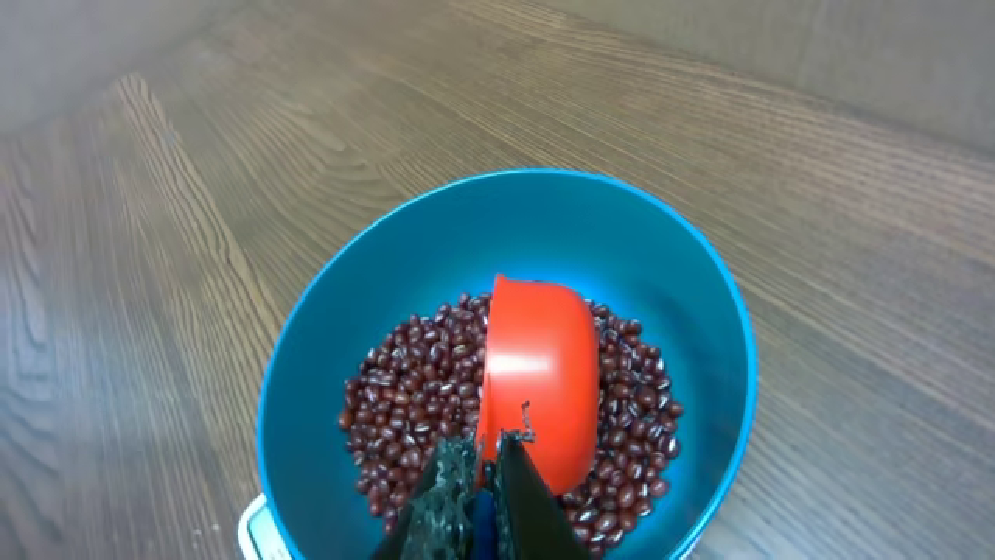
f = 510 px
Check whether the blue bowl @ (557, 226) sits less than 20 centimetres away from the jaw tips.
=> Yep.
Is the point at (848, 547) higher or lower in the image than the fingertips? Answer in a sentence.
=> The point at (848, 547) is lower in the image.
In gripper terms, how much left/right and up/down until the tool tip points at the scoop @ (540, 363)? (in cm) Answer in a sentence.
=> I'd say 1.1 centimetres right and 0.0 centimetres up.
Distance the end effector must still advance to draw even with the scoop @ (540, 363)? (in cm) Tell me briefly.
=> About 3.3 centimetres along the axis.
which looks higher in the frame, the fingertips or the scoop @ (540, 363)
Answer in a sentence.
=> In the frame, the scoop @ (540, 363) appears higher than the fingertips.
